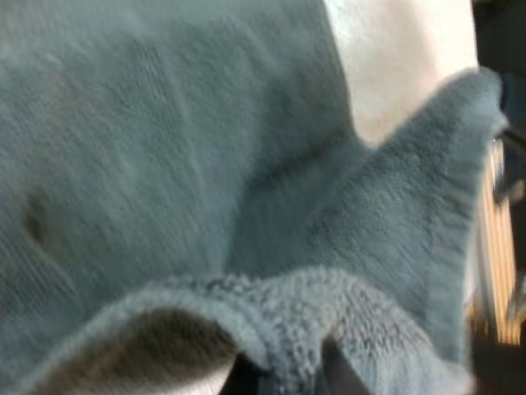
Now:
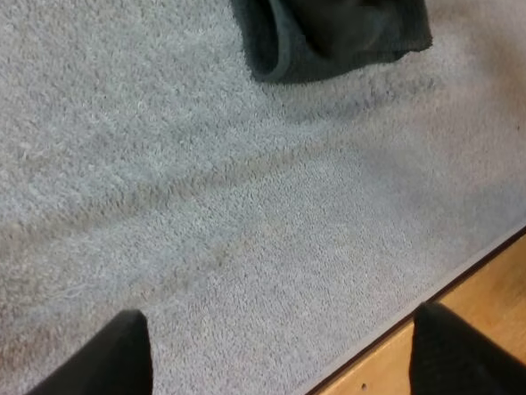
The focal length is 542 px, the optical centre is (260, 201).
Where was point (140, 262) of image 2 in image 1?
out of view
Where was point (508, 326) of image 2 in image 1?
out of view
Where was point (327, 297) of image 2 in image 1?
out of view
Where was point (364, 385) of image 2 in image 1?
out of view
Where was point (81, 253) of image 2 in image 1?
out of view
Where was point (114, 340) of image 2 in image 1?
on the gripper
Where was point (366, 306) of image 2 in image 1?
out of view
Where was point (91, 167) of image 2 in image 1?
out of view
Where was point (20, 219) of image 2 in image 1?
out of view
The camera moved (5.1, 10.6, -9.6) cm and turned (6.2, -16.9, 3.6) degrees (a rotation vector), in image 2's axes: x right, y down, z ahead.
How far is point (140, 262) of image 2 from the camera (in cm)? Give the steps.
In image 1: out of view, so can't triangulate
Estimated depth ~ 27.4 cm
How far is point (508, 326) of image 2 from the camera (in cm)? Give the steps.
In image 1: out of view, so can't triangulate
Estimated depth ~ 45.6 cm
